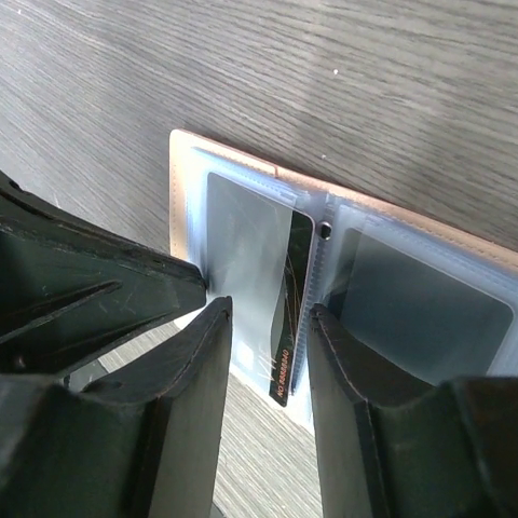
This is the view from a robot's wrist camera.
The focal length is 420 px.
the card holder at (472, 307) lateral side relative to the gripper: Right
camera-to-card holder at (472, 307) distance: 11.6 cm
